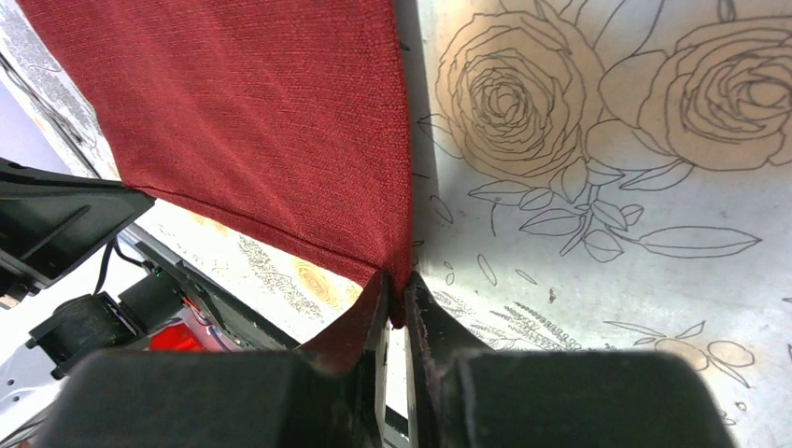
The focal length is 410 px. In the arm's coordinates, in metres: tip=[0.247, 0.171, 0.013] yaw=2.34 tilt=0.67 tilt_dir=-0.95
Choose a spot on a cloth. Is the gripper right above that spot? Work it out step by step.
Cloth: pixel (243, 91)
Going straight down, the gripper lands at: (414, 261)
Error right in the picture ≈ -0.079 m
Error up in the picture ≈ 0.048 m
Picture right, in the arm's axes = (cos(yaw), sin(yaw)) = (cos(2.34), sin(2.34)) = (-0.696, 0.718)
Picture up, in the arm's axes = (-sin(yaw), cos(yaw)) = (-0.718, -0.696)
Move = error right · picture right + error up · picture up = -0.079 · (-0.696, 0.718) + 0.048 · (-0.718, -0.696) = (0.021, -0.090) m
Target = tip + move = (0.247, 0.171) + (0.021, -0.090) = (0.268, 0.081) m
Distance to move = √(0.021² + (-0.090)²) = 0.092 m
Lined up (within 0.02 m)? 0.092 ≥ 0.02, so no
